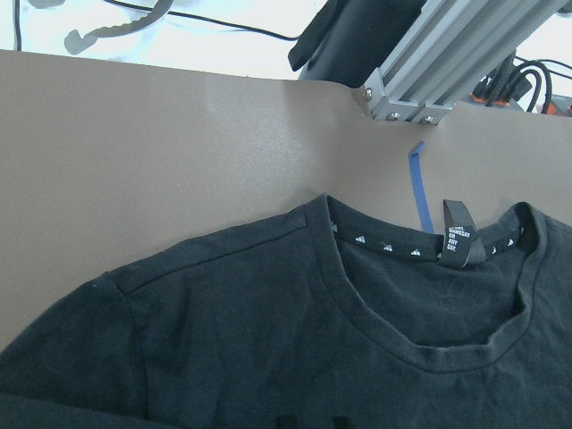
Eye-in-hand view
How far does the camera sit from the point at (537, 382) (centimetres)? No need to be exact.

about 29cm

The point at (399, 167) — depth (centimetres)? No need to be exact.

about 32cm

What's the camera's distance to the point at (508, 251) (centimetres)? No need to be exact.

about 33cm

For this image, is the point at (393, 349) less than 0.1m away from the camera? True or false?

false

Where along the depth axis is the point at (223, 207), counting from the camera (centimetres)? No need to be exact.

about 26cm

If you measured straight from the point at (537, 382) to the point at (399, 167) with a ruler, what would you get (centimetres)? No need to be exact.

about 18cm

